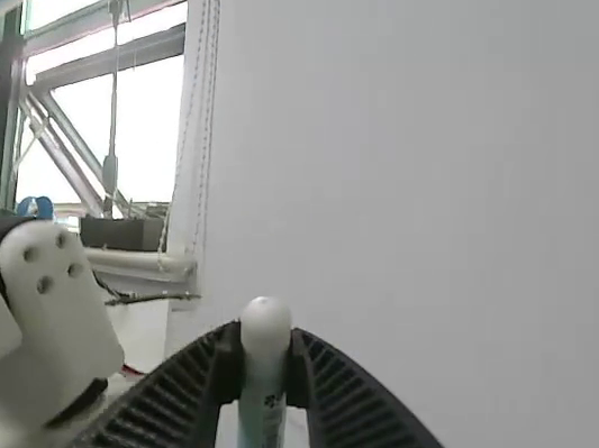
Please compute the straight-line distance between the spot at pixel (345,2) and the wall located at (434,189). Measured point to point, the spot at pixel (345,2) and the wall located at (434,189) are 224 mm apart.
Please compute the straight-line distance between the spot at pixel (364,188) and the spot at pixel (43,362). Measured point to point, the spot at pixel (364,188) and the spot at pixel (43,362) are 388 mm apart.
Please compute the straight-line distance between the spot at pixel (505,55) and the spot at pixel (499,166). Measured point to point, the spot at pixel (505,55) and the spot at pixel (499,166) are 95 mm apart.
Please compute the straight-line distance between the spot at pixel (290,288) and the spot at pixel (510,146). Measured point to point, the spot at pixel (290,288) and the spot at pixel (510,146) are 258 mm apart.
From where this photo was taken, how far away is the wall located at (434,189)? The camera's distance to the wall located at (434,189) comes out to 463 mm.
